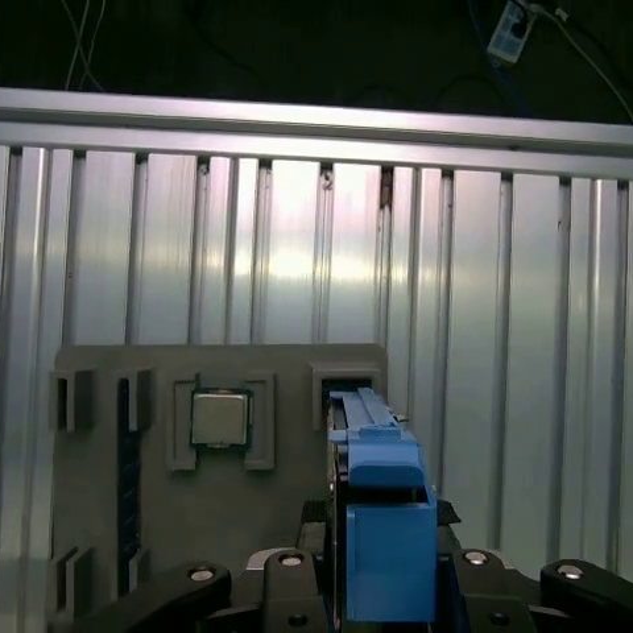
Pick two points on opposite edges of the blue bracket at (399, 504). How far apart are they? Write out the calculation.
Actual size ≈ 2.1 cm
Endpoints: (346, 510), (435, 501)
Apparent size = √((435 − 346)² + (510 − 501)²) = 89 px
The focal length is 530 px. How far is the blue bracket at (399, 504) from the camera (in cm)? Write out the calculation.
Depth = focal length × actual size ÷ apparent size = 530 × 2.1 ÷ 89 = 12.5 cm
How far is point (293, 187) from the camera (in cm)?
34.3
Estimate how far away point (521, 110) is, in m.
1.206
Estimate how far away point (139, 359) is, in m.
0.324
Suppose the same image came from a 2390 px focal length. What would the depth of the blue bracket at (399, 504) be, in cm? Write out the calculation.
Depth = focal length × actual size ÷ apparent size = 2390 × 2.1 ÷ 89 = 56.4 cm
